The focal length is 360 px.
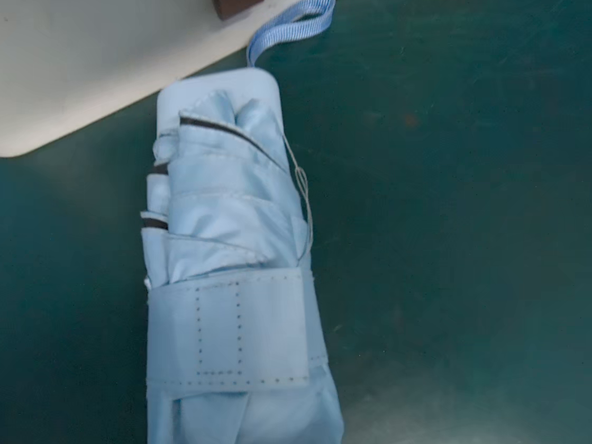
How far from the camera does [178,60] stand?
0.531 ft

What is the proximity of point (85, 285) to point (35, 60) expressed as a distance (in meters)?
0.083

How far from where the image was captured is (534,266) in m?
0.157

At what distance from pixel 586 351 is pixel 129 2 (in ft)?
0.694

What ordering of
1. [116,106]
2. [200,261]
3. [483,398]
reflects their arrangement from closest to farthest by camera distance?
[200,261] < [483,398] < [116,106]

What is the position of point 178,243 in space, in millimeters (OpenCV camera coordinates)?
(-37, 7, 108)

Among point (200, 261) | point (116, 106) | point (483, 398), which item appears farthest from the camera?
point (116, 106)

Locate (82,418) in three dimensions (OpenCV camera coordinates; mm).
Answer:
(-82, 71, 122)

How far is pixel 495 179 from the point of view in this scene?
168mm

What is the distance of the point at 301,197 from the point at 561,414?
0.123 metres

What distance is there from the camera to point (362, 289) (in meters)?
0.148

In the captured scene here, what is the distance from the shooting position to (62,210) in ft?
0.477

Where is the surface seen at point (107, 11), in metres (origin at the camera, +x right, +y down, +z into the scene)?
(-0.070, -0.072, 0.127)

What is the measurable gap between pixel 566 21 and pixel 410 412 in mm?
185

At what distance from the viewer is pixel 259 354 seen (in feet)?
0.323

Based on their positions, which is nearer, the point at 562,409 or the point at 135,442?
the point at 135,442

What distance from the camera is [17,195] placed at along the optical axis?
146mm

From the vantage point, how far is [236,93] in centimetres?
13.5

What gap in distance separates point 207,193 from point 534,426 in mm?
142

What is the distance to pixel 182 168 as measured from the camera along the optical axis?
0.383 ft

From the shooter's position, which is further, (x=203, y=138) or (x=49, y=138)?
(x=49, y=138)

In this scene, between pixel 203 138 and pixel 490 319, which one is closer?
pixel 203 138
